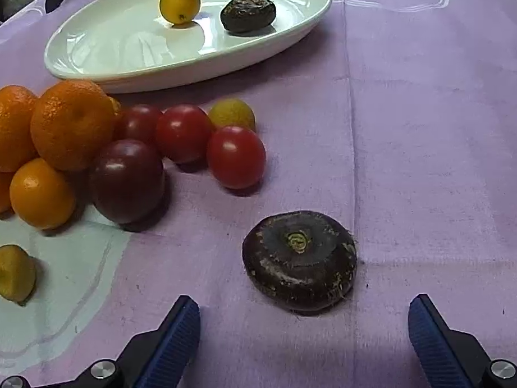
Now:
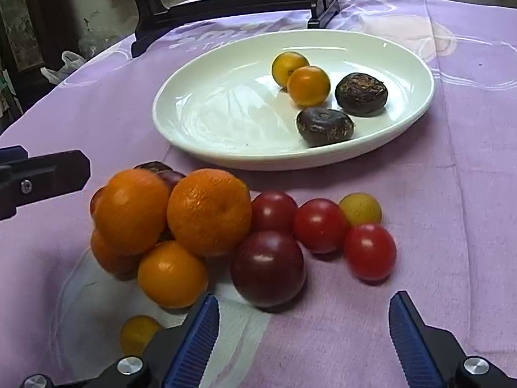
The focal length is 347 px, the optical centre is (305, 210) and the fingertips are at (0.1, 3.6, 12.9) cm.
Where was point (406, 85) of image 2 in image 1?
[300, 3]
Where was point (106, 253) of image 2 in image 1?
out of view
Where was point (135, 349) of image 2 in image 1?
[1, 280]
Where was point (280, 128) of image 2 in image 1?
[165, 54]
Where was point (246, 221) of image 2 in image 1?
[105, 130]
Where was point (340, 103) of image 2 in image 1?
[224, 23]
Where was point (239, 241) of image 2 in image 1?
[96, 151]
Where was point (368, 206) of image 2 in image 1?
[237, 110]
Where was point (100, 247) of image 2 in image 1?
out of view
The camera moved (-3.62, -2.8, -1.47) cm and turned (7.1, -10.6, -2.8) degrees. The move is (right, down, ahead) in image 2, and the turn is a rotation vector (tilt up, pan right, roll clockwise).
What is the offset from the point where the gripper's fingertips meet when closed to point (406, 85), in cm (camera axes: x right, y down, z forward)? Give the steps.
In image 1: (300, 3)
Lens distortion: too large to triangulate
Depth ≈ 29.9 cm
Right of the camera ≈ 9.5 cm
Down from the camera ≈ -11.7 cm
From the fingertips = (right, down, depth) - fingertips = (9.5, -11.7, 29.9) - (0.1, 3.6, 12.9) = (9.4, -15.3, 17.0) cm
Is that point where the fingertips would close? no
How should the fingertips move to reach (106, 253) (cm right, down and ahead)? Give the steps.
In image 1: out of view, so can't triangulate
Depth ≈ 18.0 cm
Right of the camera ≈ -11.8 cm
Down from the camera ≈ 2.6 cm
From the fingertips = (right, down, depth) - fingertips = (-11.8, 2.6, 18.0) - (0.1, 3.6, 12.9) = (-11.9, -1.0, 5.1) cm
Is that point where the fingertips would close? no
